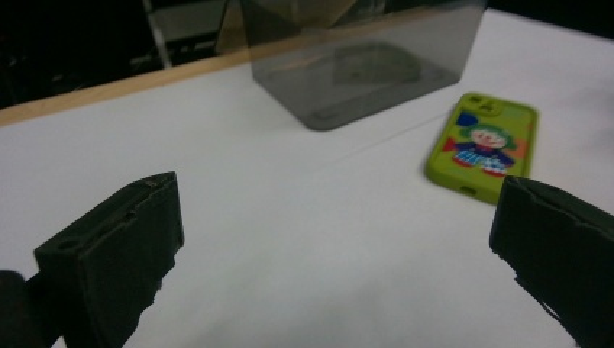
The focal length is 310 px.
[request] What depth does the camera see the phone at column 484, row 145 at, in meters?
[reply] 0.272
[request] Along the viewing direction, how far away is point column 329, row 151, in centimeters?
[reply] 28.6
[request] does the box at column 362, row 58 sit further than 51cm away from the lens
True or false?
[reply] False
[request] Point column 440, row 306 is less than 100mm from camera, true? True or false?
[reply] False
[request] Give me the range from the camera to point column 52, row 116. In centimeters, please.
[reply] 33.9
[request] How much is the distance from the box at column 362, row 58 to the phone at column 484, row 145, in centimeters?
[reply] 13.1
